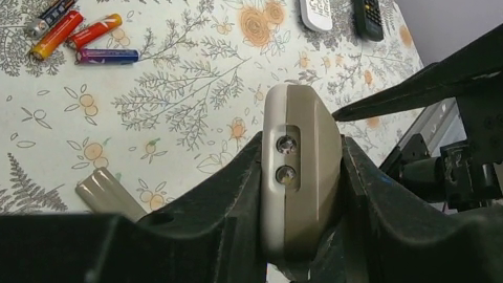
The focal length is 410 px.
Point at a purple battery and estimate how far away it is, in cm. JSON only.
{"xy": [86, 56], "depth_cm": 28.9}
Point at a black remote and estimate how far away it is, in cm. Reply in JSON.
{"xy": [366, 3], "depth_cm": 59.7}
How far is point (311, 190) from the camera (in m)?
0.100
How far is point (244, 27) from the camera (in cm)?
43.0
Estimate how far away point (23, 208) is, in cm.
24.7
